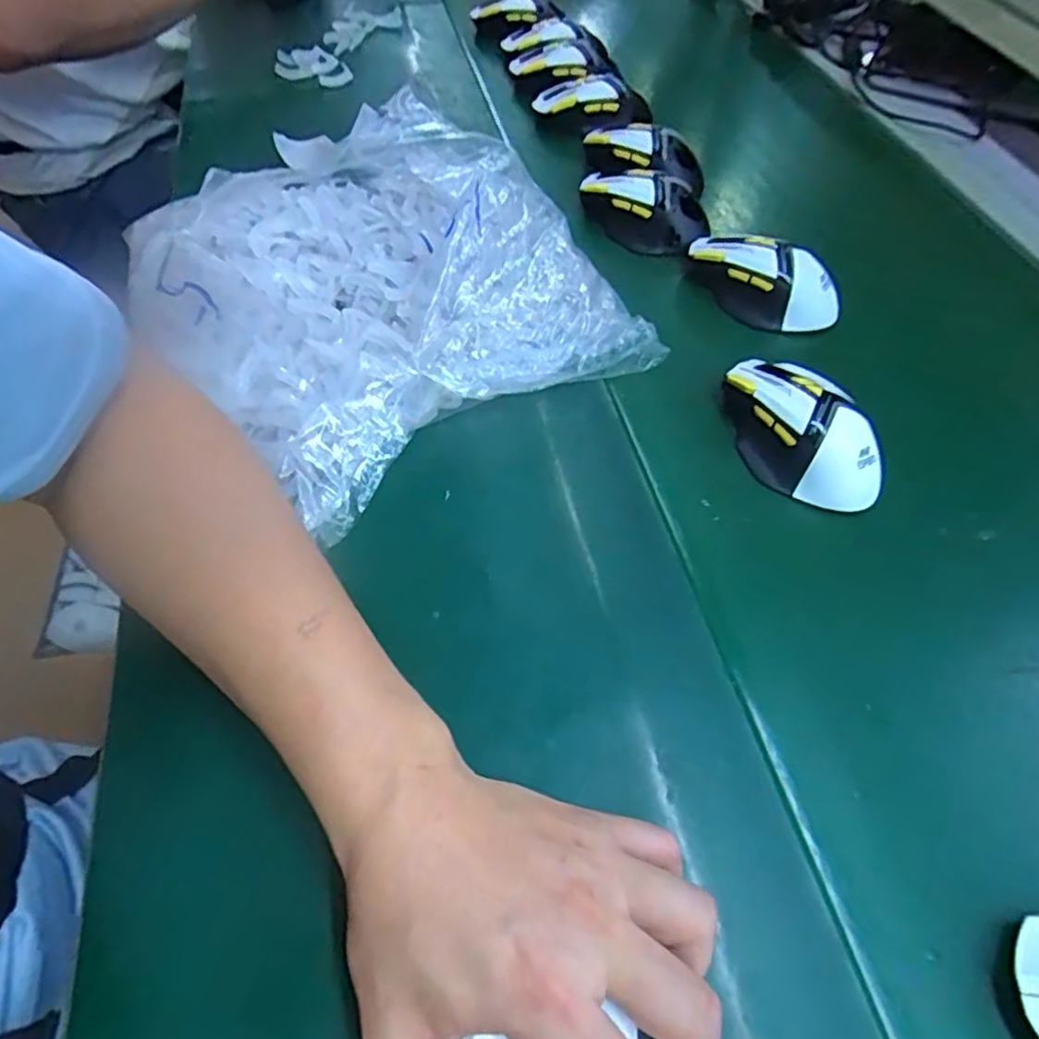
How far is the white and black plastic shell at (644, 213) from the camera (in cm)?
55.0
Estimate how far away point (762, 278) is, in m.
0.479
